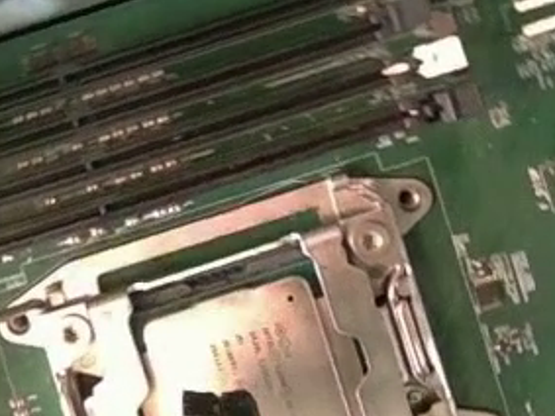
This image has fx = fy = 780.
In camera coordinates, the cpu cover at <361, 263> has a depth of 17.9cm.
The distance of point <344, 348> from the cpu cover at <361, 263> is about 1.9cm.
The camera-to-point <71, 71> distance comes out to 17.0cm.
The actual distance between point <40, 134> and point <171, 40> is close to 3.7cm.
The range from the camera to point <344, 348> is 17.8cm.
